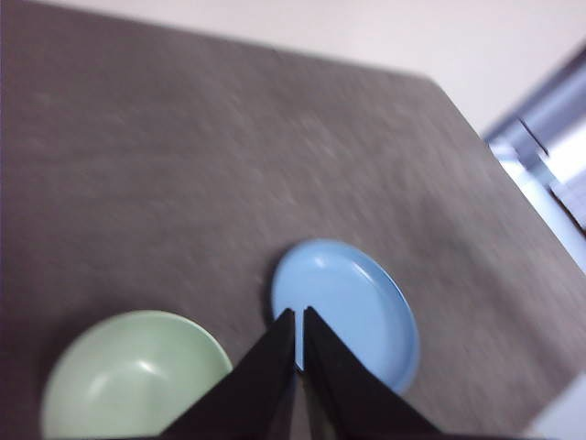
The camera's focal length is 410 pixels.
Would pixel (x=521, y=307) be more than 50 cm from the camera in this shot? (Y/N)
Y
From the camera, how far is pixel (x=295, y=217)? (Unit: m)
0.575 m or so.
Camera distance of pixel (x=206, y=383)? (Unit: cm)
Maybe 37.5 cm.
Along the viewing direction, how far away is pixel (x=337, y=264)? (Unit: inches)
About 21.8 in.
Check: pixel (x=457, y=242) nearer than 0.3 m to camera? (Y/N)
N
